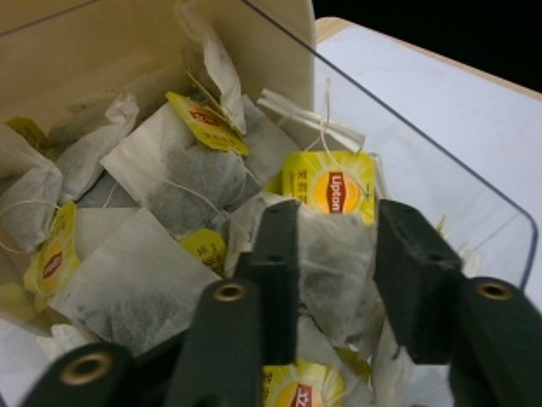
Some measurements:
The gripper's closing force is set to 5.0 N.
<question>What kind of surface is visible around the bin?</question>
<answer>The bin is on a pale, flat tabletop.</answer>
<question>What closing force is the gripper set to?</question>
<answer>The gripper's closing force is set to 5.0 N.</answer>
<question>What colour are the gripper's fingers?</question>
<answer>The gripper's fingers are black.</answer>
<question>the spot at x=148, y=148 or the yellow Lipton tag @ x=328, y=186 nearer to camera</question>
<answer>The yellow Lipton tag @ x=328, y=186</answer>
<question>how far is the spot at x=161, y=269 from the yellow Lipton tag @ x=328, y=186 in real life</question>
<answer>~0.06 m</answer>
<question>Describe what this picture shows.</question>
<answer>A dark two-fingered gripper reaches into an open bin full of tea bags with Lipton tags.</answer>
